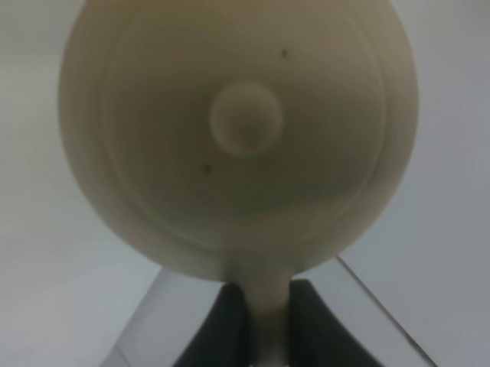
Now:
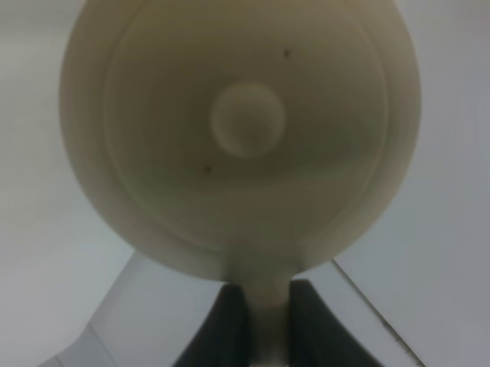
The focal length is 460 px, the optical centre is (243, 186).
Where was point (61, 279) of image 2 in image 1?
[89, 299]
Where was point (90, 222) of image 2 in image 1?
[117, 242]
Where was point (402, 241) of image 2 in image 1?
[424, 256]
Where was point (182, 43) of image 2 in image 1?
[201, 68]
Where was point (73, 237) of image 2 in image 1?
[101, 257]
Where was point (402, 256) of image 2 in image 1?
[425, 271]
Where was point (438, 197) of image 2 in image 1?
[459, 211]
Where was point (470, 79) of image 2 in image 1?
[485, 93]
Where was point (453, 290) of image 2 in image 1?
[478, 305]
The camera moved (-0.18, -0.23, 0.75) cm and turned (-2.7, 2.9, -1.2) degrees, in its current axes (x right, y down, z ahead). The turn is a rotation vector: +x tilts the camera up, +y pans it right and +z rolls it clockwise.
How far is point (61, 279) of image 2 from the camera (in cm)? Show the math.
In image 1: (89, 299)
Lens distortion: small
Without the rotation = (89, 299) rotated by (2.7, -2.9, 1.2) degrees = (62, 275)
Shift in y = 275 − 279 = -4 px, too small to triangulate
Estimated depth ≈ 39.6 cm
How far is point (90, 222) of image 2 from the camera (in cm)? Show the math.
In image 1: (117, 242)
Lens distortion: small
Without the rotation = (117, 242) rotated by (2.7, -2.9, 1.2) degrees = (91, 218)
Shift in y = 218 − 222 = -4 px, too small to triangulate
Estimated depth ≈ 34.8 cm
